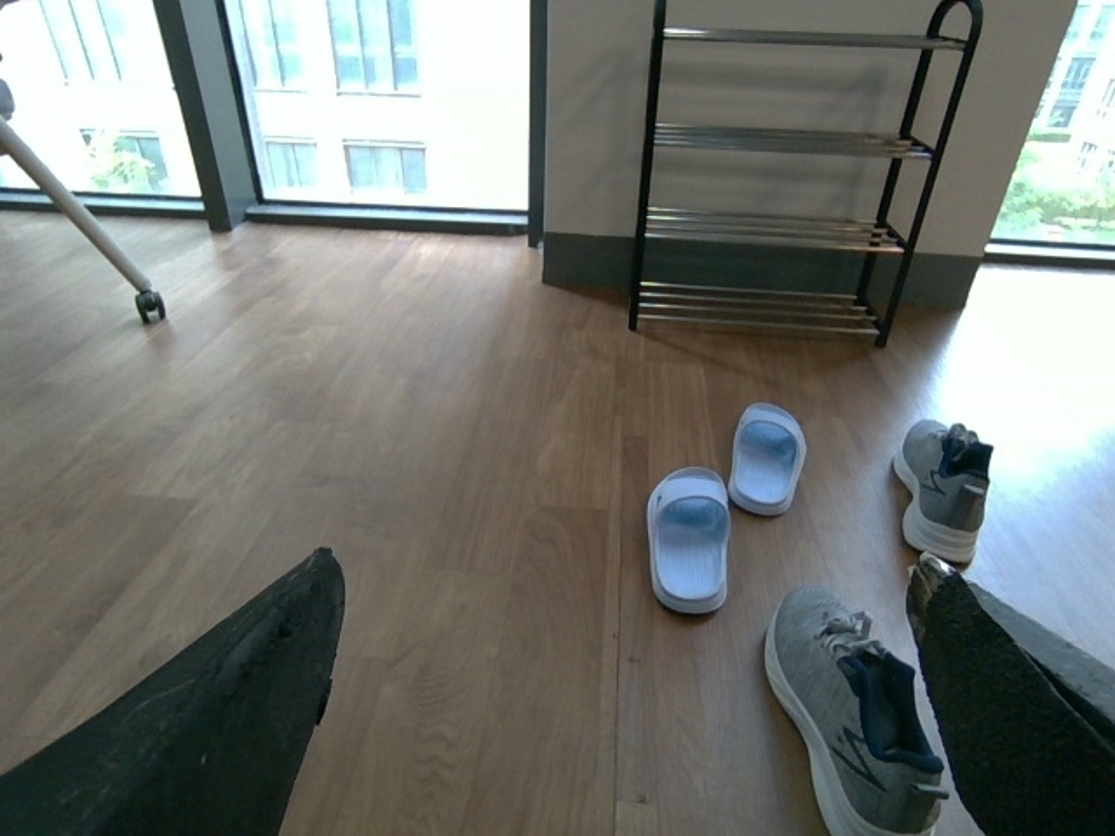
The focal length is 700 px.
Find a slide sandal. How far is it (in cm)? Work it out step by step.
Pixel: (687, 509)
Edges: (650, 540), (727, 540)
Span in the image = 727 − 650 = 77 px
Actual span ≈ 8.4 cm
Distance = focal length × actual span ÷ span in the image = 700 × 8.4 ÷ 77 = 76.4 cm
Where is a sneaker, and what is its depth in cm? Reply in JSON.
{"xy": [845, 692], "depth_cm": 57.5}
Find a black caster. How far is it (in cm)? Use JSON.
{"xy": [148, 300], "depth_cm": 136.6}
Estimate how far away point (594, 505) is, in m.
0.886
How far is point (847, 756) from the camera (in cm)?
54.5
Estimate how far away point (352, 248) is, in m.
1.734
